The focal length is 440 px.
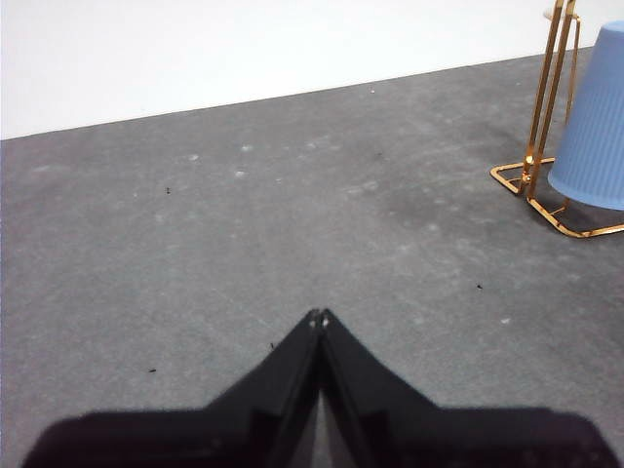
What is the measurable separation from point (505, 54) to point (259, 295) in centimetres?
68.7

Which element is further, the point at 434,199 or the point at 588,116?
the point at 434,199

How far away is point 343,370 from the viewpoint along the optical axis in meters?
0.092

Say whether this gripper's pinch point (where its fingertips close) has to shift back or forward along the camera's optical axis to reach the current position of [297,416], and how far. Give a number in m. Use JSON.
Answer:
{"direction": "back", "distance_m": 0.041}

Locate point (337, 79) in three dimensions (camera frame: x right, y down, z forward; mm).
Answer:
(30, -254, 727)

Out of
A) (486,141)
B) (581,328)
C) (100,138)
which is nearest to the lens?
(581,328)

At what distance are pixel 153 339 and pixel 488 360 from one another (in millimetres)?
210

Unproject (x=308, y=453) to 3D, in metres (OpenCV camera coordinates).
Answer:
(-0.003, 0.055, 0.112)

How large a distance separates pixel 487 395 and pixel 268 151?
1.244 ft

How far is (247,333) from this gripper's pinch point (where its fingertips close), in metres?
0.168

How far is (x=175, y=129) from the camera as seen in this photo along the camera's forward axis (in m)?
0.621

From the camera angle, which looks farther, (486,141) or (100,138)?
(100,138)

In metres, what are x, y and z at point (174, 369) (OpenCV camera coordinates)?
(-0.088, 0.082, 0.270)

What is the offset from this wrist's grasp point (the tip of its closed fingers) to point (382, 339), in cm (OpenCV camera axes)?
(4.0, 3.9, 14.3)

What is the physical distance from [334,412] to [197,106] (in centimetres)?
67.1

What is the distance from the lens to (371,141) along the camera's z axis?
20.83 inches

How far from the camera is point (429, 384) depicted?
0.247 meters

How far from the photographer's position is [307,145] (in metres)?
0.536

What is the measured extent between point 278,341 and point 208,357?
0.044 m

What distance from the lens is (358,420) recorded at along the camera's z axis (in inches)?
2.91

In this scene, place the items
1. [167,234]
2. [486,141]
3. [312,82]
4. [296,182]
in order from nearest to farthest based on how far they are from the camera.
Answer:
1. [167,234]
2. [296,182]
3. [486,141]
4. [312,82]

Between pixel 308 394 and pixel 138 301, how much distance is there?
254 mm

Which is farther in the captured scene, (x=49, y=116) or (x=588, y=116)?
(x=49, y=116)

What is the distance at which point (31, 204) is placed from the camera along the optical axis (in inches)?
18.32

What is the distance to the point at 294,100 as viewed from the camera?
0.681 metres

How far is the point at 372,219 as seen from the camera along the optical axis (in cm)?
38.8

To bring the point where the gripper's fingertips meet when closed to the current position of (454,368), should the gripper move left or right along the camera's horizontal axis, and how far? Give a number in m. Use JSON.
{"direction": "right", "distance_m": 0.078}
